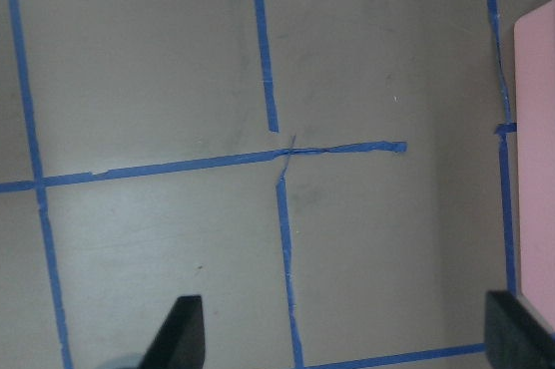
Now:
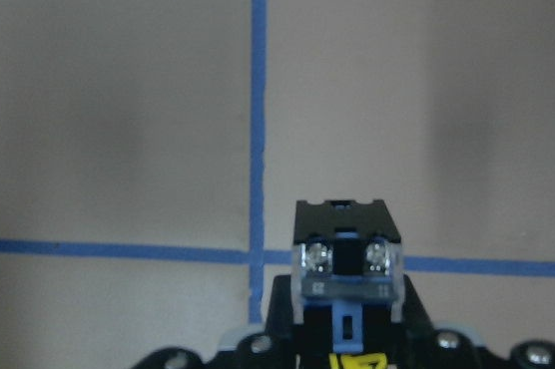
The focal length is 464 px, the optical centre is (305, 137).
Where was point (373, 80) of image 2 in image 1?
[97, 61]
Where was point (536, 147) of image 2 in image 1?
[201, 89]
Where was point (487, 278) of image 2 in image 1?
[186, 173]
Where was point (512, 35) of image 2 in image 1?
[176, 23]
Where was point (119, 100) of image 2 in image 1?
out of view
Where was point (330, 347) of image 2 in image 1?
out of view
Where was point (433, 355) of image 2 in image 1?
on the gripper
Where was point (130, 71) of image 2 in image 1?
out of view
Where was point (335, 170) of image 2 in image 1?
[82, 120]
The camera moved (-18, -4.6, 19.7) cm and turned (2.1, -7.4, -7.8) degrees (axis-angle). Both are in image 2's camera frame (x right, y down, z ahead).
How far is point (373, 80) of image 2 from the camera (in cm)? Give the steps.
In image 1: (97, 61)
Lens distortion: small
Without the rotation = (97, 61) rotated by (-2.1, 7.4, 7.8) degrees = (176, 59)
Disparity in x = 176 - 373 = -197 px
Pixels from centre = 176 - 305 = -129 px
Depth = (focal length * move right - pixels from centre * move ahead) / disparity = (464 * (-18) - (-129) * 19.7) / (-197) = (-8352 - (-2541.3)) / (-197) = -5810.7 / (-197) = 29.5 cm
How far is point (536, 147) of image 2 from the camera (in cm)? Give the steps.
In image 1: (201, 89)
Lens distortion: small
Without the rotation = (201, 89) rotated by (-2.1, 7.4, 7.8) degrees = (269, 98)
Disparity in x = 269 - 536 = -267 px
Pixels from centre = 269 - 305 = -36 px
Depth = (focal length * move right - pixels from centre * move ahead) / disparity = (464 * (-18) - (-36) * 19.7) / (-267) = (-8352 - (-709.2)) / (-267) = -7642.8 / (-267) = 28.6 cm
